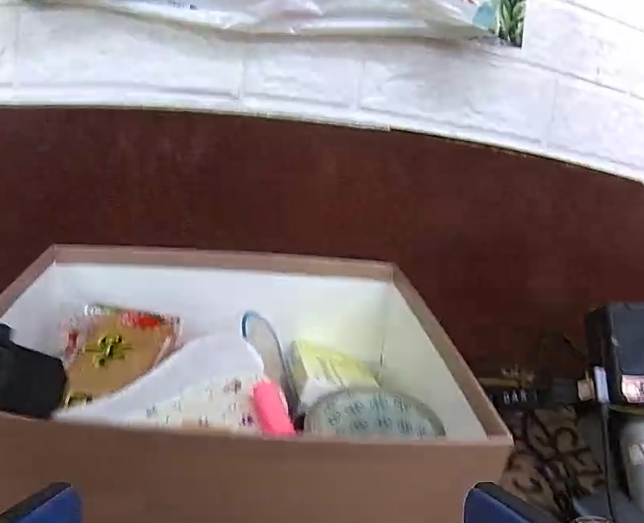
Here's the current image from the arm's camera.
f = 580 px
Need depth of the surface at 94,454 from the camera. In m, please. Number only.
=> 0.243
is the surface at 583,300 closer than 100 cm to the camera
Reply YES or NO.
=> YES
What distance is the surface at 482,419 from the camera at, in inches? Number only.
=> 12.0
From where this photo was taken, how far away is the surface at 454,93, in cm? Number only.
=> 52.9
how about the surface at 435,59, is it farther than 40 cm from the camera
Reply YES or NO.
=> YES
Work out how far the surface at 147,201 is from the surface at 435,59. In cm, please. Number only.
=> 28.6
